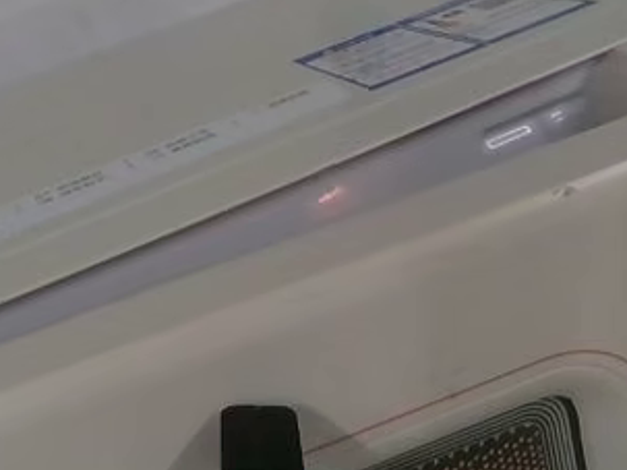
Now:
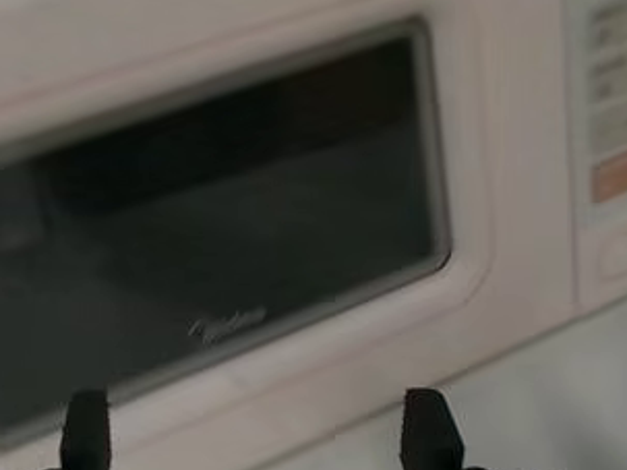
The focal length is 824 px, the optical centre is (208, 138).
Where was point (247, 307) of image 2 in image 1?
out of view
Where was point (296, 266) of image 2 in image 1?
out of view
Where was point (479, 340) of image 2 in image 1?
out of view
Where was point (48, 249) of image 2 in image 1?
out of view
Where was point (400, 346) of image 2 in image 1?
out of view
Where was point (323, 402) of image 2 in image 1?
out of view
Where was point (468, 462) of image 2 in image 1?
out of view
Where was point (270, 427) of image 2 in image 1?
out of view
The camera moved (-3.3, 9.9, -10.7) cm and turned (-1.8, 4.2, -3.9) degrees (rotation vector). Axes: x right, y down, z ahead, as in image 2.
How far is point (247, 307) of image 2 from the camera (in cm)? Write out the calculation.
Match in image 1: out of view, so can't triangulate
Depth by eye ≈ 35.2 cm
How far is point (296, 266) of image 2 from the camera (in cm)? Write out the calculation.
Match in image 1: out of view, so can't triangulate
Depth by eye ≈ 35.6 cm
